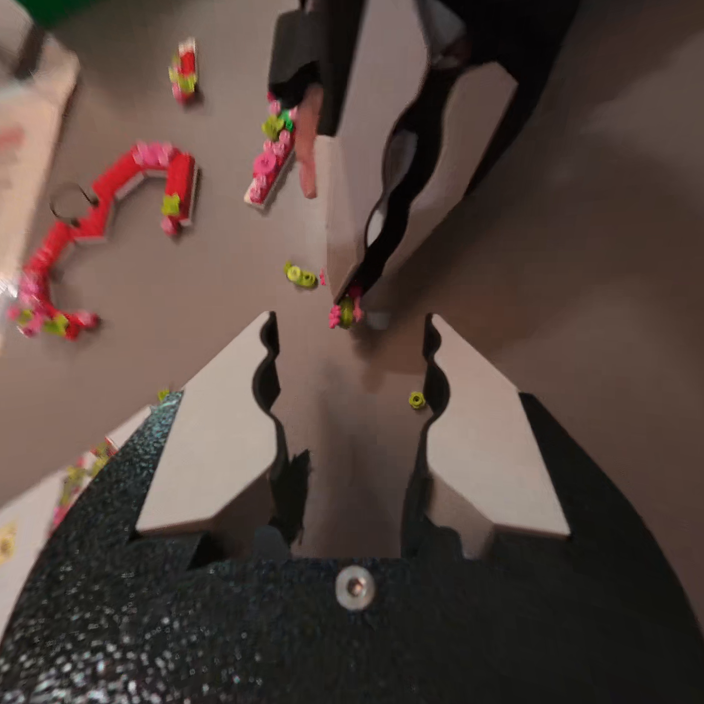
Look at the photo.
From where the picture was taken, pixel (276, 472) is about 0.072 meters away.
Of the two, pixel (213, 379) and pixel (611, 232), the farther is pixel (611, 232).
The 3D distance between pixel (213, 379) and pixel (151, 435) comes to 0.022 meters.
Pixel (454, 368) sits 0.101 meters from the camera.
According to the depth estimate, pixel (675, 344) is 0.134 meters from the camera.
